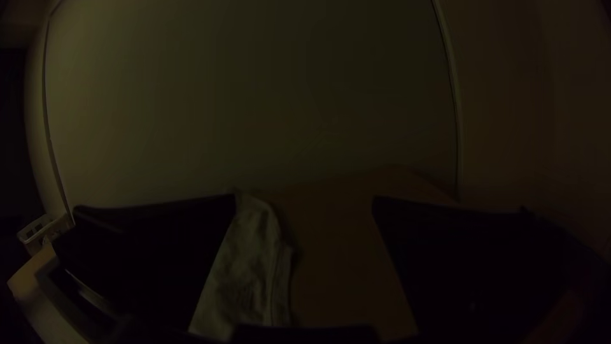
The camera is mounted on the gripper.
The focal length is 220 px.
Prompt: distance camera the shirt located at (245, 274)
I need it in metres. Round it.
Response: 0.26 metres

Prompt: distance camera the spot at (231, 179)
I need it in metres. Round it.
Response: 0.58 metres

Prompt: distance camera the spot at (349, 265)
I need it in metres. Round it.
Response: 0.25 metres

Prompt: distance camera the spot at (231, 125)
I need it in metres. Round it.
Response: 0.56 metres

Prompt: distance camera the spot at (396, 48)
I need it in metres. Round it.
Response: 0.54 metres

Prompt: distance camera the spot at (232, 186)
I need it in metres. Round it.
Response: 0.59 metres

